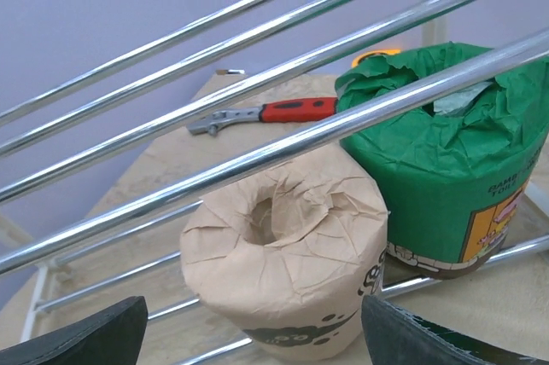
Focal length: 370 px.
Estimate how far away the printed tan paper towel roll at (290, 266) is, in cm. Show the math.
Actual span ~ 9.7 cm
Edges: (201, 302), (386, 228)
Span in the image = sqrt((386 - 201)**2 + (302 - 228)**2) = 199 px
Distance from the camera = focal length * actual span / span in the image = 370 * 9.7 / 199 = 18.0 cm
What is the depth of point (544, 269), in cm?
26.4
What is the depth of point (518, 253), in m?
0.252
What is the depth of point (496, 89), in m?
0.180
